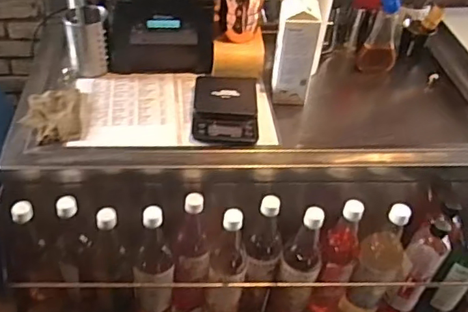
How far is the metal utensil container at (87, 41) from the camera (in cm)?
106.9
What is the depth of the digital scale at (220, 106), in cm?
99.7
